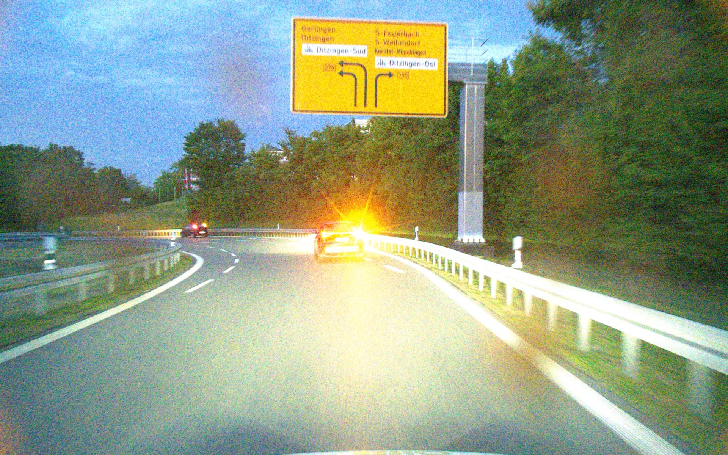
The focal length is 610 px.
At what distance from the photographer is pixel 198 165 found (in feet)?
239

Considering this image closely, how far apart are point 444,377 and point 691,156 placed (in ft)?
29.6

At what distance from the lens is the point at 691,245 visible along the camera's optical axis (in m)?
13.5

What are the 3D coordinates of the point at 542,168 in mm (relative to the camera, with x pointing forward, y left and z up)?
(23081, -6490, 1979)

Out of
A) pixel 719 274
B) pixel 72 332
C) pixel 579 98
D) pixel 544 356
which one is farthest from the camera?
pixel 579 98

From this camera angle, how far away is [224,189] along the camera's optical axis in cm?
7378

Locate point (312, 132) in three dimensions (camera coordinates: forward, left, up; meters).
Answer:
(59.68, 5.58, 8.45)

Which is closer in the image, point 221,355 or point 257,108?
point 221,355

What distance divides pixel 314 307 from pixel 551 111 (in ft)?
44.6

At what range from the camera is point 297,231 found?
5209 centimetres

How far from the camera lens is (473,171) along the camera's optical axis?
24386 mm

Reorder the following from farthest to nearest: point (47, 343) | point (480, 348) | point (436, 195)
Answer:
1. point (436, 195)
2. point (47, 343)
3. point (480, 348)

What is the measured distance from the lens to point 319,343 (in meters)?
7.94

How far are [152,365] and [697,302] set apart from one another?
9690mm

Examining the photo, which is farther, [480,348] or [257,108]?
[257,108]

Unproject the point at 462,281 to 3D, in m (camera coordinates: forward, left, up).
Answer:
(16.28, -2.47, -1.46)

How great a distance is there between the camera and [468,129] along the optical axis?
24.3 metres

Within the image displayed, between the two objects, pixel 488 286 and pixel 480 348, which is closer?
pixel 480 348

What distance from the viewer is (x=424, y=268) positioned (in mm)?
20353

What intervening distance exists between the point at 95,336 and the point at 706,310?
10083mm

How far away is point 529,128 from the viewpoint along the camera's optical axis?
78.5ft

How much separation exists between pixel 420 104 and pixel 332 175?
3159 cm

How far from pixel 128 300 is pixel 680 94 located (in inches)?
484
